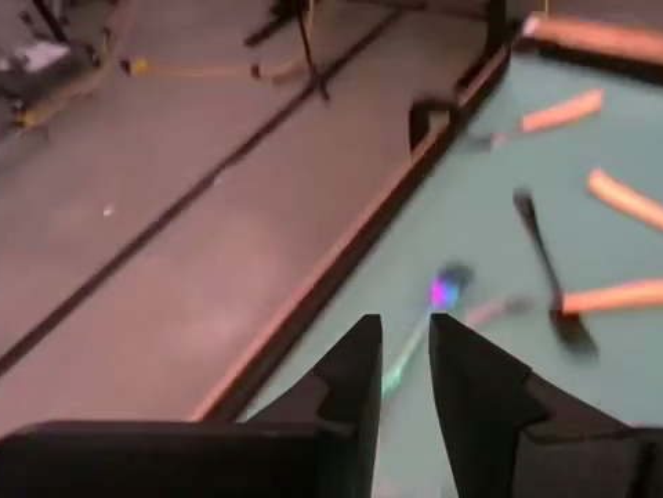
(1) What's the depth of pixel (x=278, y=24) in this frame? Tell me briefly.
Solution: I'd estimate 2.77 m.
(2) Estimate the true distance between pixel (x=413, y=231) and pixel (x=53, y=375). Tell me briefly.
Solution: 1.48 m or so.
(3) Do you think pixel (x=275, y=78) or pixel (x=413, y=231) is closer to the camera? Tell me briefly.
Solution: I'd say pixel (x=413, y=231).
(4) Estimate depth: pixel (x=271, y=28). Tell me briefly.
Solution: 2.74 m.
